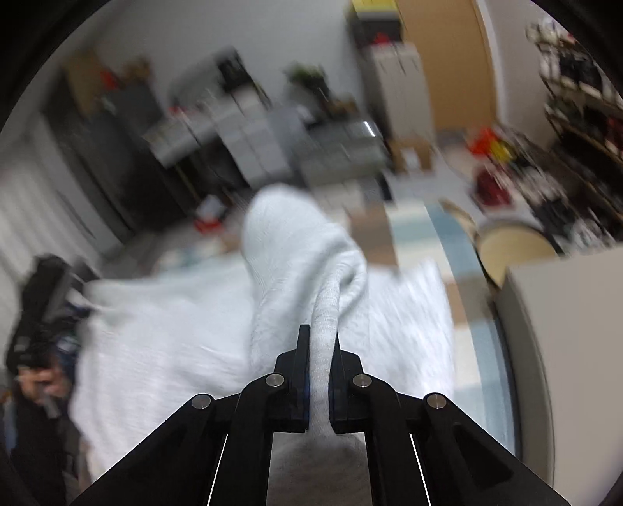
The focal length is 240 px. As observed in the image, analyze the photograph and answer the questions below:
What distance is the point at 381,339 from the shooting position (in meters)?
0.177

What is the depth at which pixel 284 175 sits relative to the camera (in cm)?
155.0

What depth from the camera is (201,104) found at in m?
1.232

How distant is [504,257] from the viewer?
0.442 m

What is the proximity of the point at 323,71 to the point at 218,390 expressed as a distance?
5.797 ft

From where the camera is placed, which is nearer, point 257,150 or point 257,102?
point 257,102

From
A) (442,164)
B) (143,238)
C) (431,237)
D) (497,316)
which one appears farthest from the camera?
(143,238)

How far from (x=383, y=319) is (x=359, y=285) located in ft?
0.129

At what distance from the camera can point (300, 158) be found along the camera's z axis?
1.197 meters

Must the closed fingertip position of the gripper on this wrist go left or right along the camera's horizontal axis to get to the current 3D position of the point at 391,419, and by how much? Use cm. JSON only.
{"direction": "right", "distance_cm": 2.1}

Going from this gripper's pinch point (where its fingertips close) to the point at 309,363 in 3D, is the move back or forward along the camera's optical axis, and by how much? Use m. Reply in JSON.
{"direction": "back", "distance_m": 0.031}

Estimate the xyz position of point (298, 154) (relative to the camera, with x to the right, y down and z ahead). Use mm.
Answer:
(-104, -617, 1184)

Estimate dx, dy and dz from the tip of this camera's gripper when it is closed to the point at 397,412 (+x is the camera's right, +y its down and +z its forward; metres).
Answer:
(0.024, 0.008, -0.067)

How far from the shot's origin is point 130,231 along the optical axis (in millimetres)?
2096

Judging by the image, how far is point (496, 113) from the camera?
1262mm

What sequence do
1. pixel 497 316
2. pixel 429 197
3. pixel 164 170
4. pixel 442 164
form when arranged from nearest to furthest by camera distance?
pixel 497 316 → pixel 429 197 → pixel 442 164 → pixel 164 170

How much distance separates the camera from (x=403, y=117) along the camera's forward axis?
1.120 m

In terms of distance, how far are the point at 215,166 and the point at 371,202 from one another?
4.091 ft

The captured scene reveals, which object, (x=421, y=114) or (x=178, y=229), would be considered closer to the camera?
(x=421, y=114)

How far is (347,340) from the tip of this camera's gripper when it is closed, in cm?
4.2

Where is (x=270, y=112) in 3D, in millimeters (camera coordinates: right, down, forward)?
(-310, -1027, 1307)

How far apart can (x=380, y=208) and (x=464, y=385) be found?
300 mm

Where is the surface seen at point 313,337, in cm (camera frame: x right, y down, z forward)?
(-0.2, 3.2, 11.0)

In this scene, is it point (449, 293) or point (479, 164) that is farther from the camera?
point (479, 164)

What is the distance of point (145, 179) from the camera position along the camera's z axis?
1.497 metres

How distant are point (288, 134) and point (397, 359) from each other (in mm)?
1764

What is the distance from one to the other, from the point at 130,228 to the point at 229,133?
1.761 m
